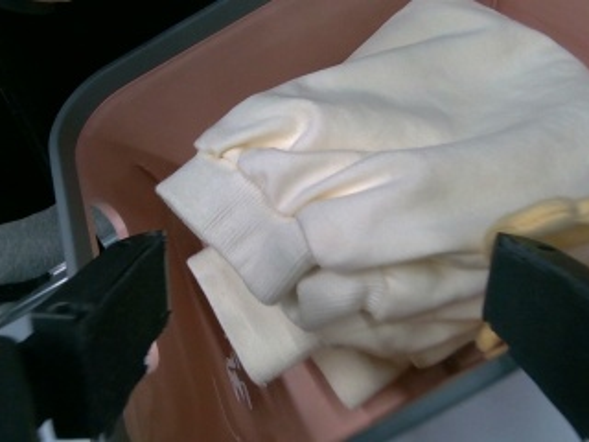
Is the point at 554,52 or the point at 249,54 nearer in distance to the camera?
the point at 554,52

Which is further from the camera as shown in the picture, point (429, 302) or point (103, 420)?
point (429, 302)

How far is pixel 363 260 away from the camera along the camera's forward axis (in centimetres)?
12.0

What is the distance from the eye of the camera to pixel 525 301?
80 millimetres

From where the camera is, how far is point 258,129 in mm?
160

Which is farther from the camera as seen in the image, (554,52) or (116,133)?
(116,133)

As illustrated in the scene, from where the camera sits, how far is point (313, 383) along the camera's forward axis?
189 millimetres

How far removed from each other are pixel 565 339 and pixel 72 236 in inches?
6.08

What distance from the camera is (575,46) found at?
0.21 metres

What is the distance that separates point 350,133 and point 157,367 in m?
0.12

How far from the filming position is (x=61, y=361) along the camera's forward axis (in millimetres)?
61

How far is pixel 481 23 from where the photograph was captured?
19.0 centimetres

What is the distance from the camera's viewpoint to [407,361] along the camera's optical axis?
16.2 cm

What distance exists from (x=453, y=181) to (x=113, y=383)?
0.339 feet

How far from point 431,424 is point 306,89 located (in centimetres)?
15.1

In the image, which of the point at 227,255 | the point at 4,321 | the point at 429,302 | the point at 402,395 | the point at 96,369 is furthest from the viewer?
the point at 4,321

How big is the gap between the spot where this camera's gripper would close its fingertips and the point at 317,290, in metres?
0.03

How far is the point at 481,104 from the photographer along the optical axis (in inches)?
6.72

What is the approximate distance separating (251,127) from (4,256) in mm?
1394

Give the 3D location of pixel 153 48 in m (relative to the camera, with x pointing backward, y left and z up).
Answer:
(-0.193, 0.069, 0.084)

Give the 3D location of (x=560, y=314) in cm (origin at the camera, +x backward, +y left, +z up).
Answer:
(-7.1, -4.7, -1.6)

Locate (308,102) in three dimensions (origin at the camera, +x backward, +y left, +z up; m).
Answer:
(-0.160, -0.005, 0.048)

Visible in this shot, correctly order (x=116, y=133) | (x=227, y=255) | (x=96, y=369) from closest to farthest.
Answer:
(x=96, y=369) < (x=227, y=255) < (x=116, y=133)

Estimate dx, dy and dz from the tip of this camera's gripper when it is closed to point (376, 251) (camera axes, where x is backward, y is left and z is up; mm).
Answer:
(-6, -18, -2)

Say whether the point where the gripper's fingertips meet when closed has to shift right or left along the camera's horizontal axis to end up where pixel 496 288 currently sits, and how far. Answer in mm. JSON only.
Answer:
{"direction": "right", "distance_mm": 38}

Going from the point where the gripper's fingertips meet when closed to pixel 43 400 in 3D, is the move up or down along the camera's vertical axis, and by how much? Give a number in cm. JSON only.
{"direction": "down", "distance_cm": 2.2}

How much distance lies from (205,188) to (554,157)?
4.80 inches
